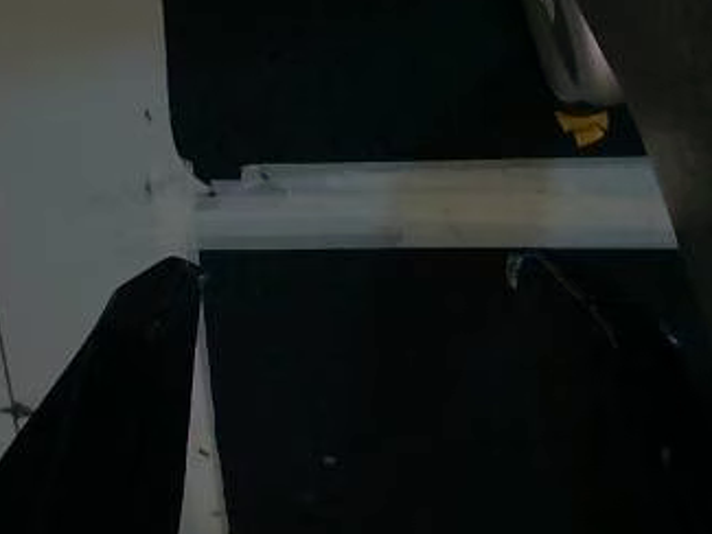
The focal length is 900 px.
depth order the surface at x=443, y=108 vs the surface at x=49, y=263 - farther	The surface at x=49, y=263
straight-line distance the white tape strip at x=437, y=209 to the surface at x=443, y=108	63 mm
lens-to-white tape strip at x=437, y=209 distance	543 mm
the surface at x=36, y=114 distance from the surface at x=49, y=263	106 mm
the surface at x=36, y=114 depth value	565 mm
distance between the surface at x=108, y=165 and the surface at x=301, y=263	140 mm
